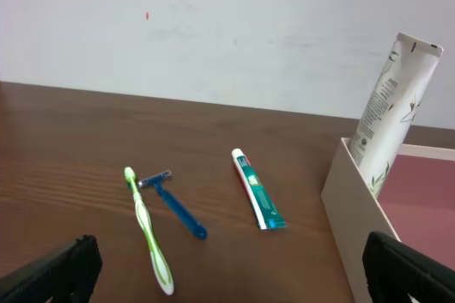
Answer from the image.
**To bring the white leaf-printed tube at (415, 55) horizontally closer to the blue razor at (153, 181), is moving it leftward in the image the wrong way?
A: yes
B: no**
B

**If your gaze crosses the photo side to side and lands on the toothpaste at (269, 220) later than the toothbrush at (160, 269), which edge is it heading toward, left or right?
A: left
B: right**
B

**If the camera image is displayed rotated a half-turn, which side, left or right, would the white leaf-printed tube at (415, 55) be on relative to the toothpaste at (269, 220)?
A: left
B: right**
A

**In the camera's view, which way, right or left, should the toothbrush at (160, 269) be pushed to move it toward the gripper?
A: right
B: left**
A

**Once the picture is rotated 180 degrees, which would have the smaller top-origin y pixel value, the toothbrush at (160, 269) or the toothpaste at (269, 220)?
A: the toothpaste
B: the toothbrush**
B

